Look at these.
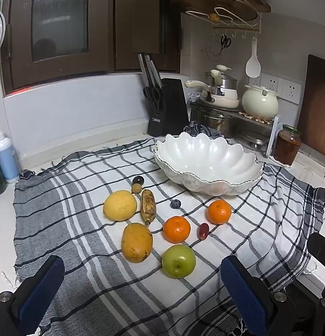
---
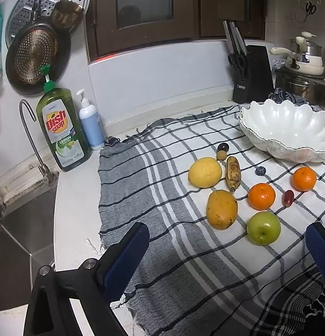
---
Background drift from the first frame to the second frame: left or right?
right
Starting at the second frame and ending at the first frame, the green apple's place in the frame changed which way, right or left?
left
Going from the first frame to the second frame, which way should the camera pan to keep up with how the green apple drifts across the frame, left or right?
right
